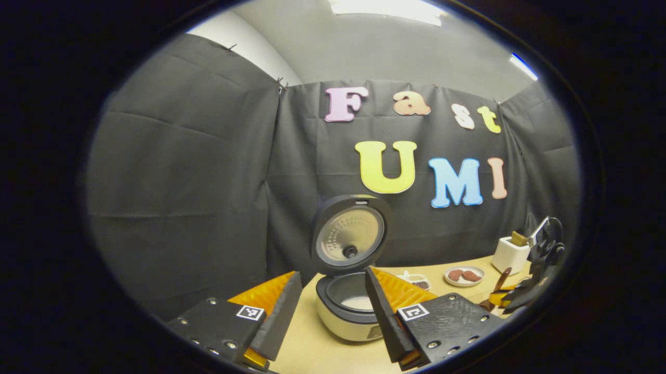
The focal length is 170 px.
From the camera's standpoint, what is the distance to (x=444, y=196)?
0.790 meters

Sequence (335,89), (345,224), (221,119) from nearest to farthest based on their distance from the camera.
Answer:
(345,224)
(221,119)
(335,89)

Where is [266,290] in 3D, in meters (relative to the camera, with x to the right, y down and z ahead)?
(-0.055, 0.094, 0.107)

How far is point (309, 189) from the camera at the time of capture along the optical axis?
0.928m

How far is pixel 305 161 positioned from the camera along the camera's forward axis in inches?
37.76

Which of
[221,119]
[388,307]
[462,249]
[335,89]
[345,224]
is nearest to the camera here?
[388,307]

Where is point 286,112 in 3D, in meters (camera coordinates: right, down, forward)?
(-0.323, -0.616, 1.022)

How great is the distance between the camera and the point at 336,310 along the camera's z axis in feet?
0.902

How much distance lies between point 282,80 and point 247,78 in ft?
1.568

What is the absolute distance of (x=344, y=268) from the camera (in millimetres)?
461

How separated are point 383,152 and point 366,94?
0.516 meters

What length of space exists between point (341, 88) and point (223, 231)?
49.52 inches

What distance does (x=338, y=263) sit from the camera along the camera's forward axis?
457mm

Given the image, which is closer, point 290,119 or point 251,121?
point 251,121

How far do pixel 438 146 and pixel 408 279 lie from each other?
84.8 cm

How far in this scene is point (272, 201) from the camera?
0.957 meters

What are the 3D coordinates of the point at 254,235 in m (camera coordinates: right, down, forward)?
(-0.427, 0.281, 0.813)

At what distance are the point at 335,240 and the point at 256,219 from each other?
0.588 meters

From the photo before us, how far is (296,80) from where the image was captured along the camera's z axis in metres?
2.169

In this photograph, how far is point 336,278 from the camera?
0.421 metres

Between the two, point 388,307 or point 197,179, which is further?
point 197,179

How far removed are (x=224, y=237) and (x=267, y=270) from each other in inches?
18.45
